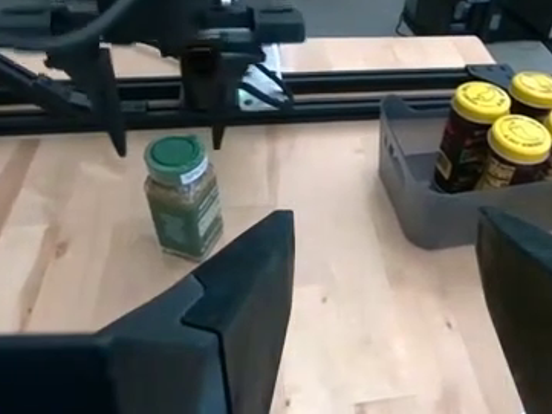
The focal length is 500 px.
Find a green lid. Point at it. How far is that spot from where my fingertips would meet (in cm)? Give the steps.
Where the fingertips would meet: at (383, 228), depth: about 10.9 cm
Green lid: at (173, 153), depth: about 36.7 cm
Forward = object depth - fingertip depth = 36.7 - 10.9 = 25.8 cm
Right of the fingertips: about -13.0 cm
Down from the fingertips: about -1.1 cm
Distance = sqrt(forward^2 + right^2 + down^2) = sqrt(25.8^2 + (-13.0)^2 + (-1.1)^2) = 28.9 cm
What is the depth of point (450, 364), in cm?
37.1
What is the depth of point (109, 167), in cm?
49.8
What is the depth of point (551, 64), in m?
2.377
